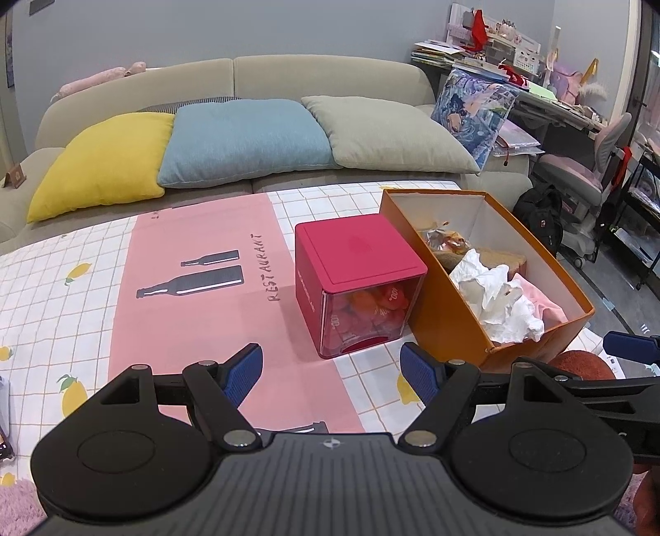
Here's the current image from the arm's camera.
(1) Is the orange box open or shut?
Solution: The orange box is open at the top.
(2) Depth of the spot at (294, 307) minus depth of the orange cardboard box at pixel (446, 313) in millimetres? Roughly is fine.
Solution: Around 99 millimetres, I think.
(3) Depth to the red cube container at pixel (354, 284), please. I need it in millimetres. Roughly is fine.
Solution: The depth is 291 millimetres.
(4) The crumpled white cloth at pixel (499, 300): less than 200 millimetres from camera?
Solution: No
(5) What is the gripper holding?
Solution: Nothing
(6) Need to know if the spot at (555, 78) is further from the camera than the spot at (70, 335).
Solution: Yes
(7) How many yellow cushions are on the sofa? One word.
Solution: One
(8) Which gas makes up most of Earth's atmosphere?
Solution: Nitrogen
